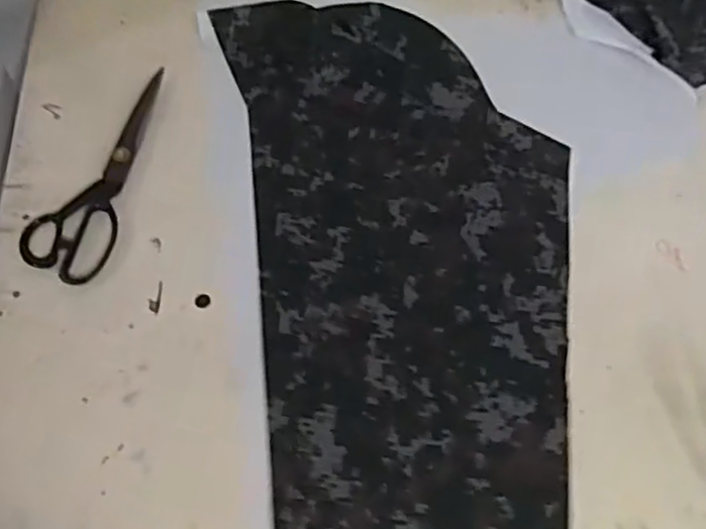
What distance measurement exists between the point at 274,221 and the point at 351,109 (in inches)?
6.15

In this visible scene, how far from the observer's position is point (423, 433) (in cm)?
55.7

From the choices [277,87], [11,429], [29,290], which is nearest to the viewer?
[11,429]

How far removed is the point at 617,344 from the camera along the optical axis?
61.6 cm

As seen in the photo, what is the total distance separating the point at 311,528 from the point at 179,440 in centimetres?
12.5

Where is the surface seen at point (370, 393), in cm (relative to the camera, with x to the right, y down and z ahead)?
(1.4, 10.7, 57.1)

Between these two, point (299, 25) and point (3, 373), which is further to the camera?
point (299, 25)

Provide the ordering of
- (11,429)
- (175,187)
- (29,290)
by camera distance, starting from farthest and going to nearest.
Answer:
(175,187), (29,290), (11,429)

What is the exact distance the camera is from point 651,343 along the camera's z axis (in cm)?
61.8

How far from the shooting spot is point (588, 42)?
2.554ft

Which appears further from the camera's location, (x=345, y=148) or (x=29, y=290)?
(x=345, y=148)

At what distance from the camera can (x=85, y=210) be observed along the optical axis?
2.014ft

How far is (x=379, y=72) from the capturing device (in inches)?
28.97

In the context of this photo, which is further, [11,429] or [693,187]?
[693,187]

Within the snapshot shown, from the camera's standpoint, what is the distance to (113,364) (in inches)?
22.07

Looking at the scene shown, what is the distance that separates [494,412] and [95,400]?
12.83 inches

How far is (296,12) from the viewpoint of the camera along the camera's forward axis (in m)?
0.757

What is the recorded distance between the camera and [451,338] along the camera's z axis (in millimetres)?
603

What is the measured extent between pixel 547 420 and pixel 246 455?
0.813 ft

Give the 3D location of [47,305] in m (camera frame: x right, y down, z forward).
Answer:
(-0.261, 0.035, 0.577)

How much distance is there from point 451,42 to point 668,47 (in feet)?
0.742

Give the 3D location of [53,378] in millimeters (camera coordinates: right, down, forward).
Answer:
(-244, 92, 548)

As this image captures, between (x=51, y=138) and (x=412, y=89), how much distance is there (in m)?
0.368
